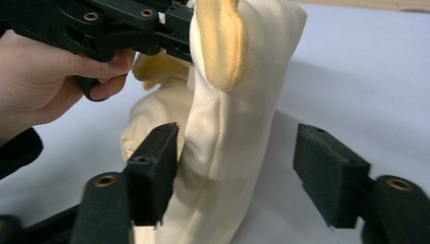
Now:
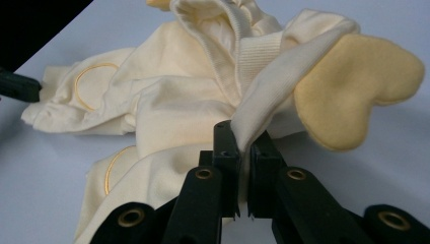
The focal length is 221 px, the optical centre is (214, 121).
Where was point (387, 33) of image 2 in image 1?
[344, 68]
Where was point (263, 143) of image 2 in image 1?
on the gripper
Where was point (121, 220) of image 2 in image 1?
on the gripper
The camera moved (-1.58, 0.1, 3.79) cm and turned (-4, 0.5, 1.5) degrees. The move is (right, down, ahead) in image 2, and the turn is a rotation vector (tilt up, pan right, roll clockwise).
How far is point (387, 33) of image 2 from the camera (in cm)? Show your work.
In image 1: (344, 68)
Lens distortion: small
With the camera's turn undone = (344, 68) rotated by (4, -0.5, -1.5) degrees = (342, 48)
Parallax in x = 342 - 387 = -45 px
Pixels from centre = 342 - 214 = 128 px
Depth = (focal length × move right - pixels from centre × move ahead) / parallax = (221 × (-1.58) - 128 × 3.79) / (-45) = (-349.18 - 485.12) / (-45) = -834.3 / (-45) = 18.5 cm
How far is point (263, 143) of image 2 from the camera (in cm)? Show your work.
In image 1: it moves with the camera, so can't triangulate
Depth ≈ 8.4 cm
